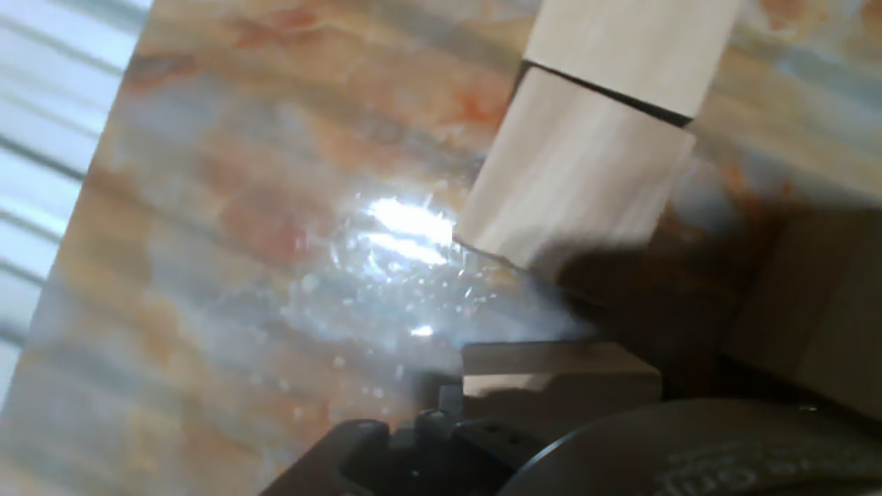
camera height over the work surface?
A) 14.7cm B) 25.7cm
B
